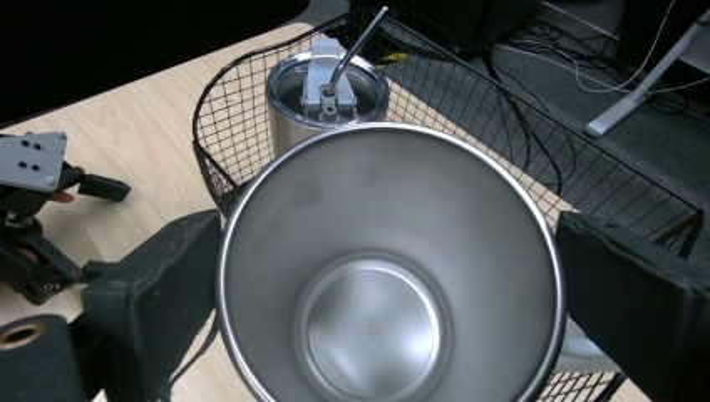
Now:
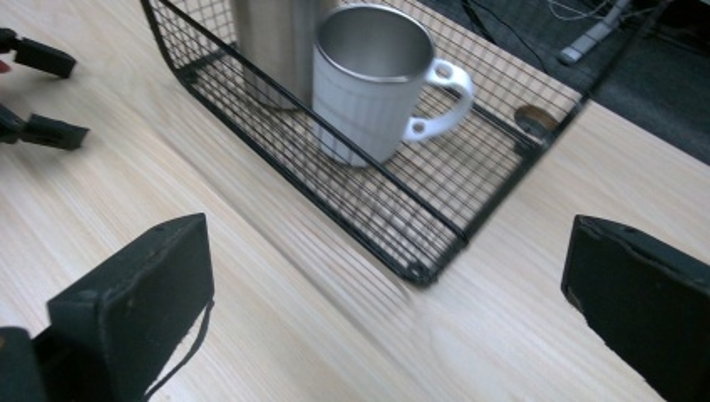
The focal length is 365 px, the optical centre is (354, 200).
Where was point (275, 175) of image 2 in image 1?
hidden
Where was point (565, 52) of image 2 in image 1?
[590, 126]
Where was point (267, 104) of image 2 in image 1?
hidden
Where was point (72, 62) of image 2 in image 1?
[128, 190]
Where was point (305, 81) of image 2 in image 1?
hidden
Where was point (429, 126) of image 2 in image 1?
hidden
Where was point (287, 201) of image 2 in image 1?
hidden
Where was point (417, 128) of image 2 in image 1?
hidden
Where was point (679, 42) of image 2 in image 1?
[709, 120]
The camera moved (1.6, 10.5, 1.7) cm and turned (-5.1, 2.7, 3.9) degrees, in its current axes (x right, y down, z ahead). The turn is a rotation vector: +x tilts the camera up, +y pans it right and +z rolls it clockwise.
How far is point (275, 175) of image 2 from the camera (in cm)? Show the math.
Match in image 1: hidden, so can't triangulate
Depth by eye: about 32.2 cm
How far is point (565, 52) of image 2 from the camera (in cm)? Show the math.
Match in image 1: (590, 126)
Lens distortion: small
With the camera's turn undone = (590, 126) rotated by (5.1, -2.7, -3.9) degrees = (565, 79)
Disparity in y = 79 - 52 = 27 px
Pixels from centre = 79 - 200 = -121 px
Depth = (focal length * move down - pixels from centre * move ahead) / disparity = (365 * 10.5 - (-121) * 1.7) / 27 = (3832.5 - (-205.7)) / 27 = 4038.2 / 27 = 149.6 cm
